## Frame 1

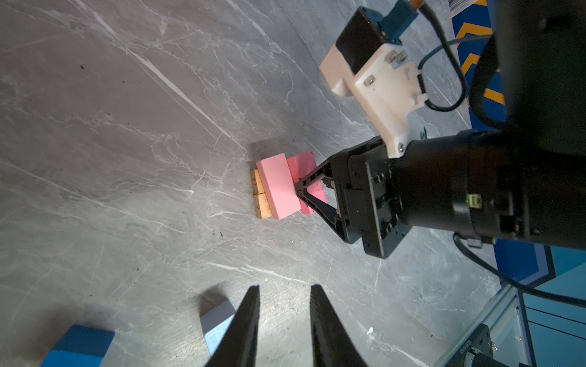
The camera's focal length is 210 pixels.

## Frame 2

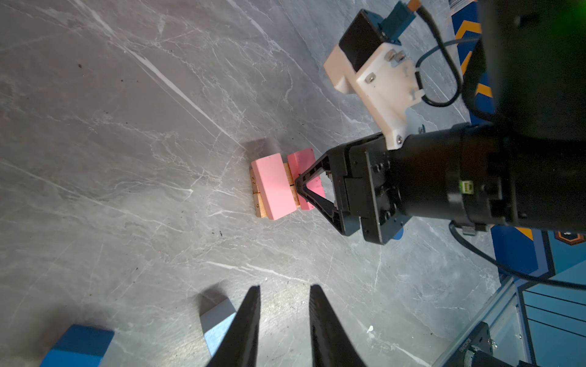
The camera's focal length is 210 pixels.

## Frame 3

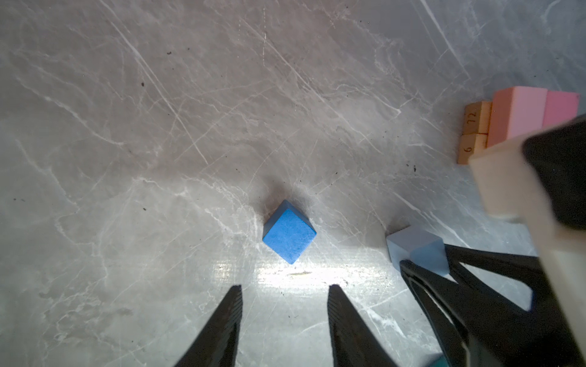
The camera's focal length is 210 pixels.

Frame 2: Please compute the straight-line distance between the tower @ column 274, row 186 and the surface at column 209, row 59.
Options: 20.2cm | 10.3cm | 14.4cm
14.4cm
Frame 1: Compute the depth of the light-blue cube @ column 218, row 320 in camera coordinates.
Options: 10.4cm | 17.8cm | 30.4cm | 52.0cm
17.8cm
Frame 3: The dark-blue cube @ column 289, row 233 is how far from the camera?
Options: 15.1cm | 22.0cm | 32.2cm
15.1cm
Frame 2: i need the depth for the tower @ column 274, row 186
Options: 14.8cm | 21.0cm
21.0cm
